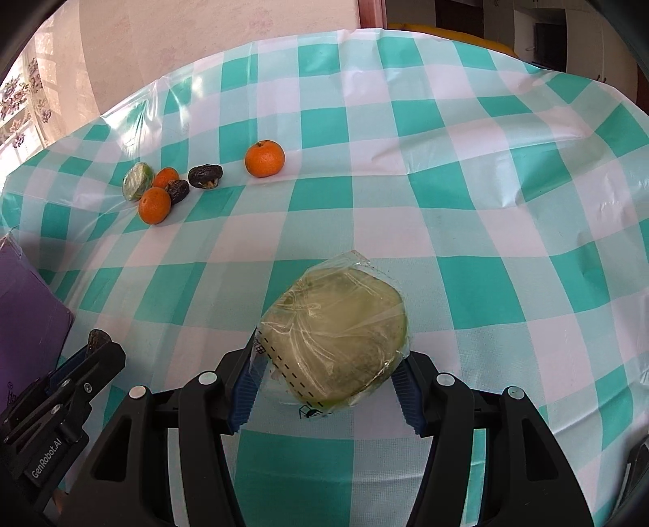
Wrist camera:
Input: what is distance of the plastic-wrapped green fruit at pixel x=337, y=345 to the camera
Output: 8.6 cm
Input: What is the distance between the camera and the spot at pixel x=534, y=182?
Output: 16.4 cm
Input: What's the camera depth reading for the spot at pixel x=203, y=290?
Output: 16.4 cm
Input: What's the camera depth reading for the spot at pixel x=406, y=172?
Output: 23.4 cm
